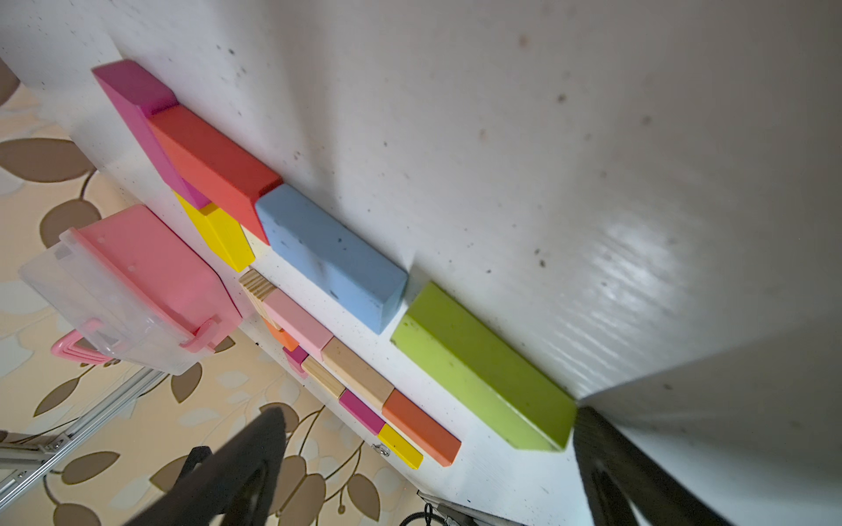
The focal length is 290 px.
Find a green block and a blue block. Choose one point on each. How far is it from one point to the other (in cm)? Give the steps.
Green block: pixel (469, 360), depth ≈ 8.9 cm
Blue block: pixel (311, 239), depth ≈ 10.2 cm
Offset across the image ≈ 6.3 cm
Depth offset = 10.2 − 8.9 = 1.3 cm
Distance = √(offset across the image² + depth offset²) = √(6.3² + 1.3²) = 6.4 cm
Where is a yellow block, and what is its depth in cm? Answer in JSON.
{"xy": [396, 442], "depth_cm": 33.9}
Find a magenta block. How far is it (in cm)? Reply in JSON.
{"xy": [138, 95], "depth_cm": 11.3}
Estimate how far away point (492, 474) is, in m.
0.211
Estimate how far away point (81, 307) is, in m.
0.348
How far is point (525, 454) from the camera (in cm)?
14.9
